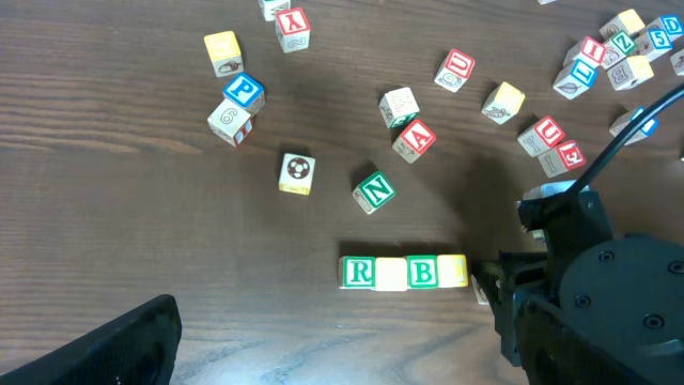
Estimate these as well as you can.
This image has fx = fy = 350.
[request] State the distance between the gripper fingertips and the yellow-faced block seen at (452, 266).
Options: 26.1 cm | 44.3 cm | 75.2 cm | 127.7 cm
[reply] 26.1 cm
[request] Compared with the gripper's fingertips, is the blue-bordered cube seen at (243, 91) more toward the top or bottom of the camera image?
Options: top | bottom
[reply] top
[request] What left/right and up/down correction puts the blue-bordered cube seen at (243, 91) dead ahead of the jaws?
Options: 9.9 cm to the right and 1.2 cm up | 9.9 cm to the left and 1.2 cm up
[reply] 9.9 cm to the left and 1.2 cm up
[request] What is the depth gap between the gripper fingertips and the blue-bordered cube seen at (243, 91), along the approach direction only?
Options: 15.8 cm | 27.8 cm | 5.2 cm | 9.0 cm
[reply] 27.8 cm
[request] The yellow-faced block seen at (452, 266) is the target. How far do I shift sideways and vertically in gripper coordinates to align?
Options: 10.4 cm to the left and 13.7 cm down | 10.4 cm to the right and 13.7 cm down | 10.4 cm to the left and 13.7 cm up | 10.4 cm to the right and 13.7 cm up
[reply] 10.4 cm to the right and 13.7 cm down
